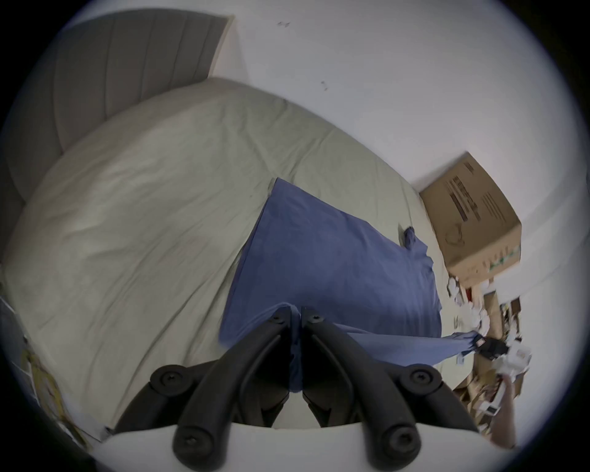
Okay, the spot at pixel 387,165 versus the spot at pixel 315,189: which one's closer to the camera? the spot at pixel 315,189
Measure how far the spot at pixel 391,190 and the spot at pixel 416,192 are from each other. approximately 504 millimetres
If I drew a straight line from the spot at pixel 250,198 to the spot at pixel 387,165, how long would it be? approximately 940 millimetres
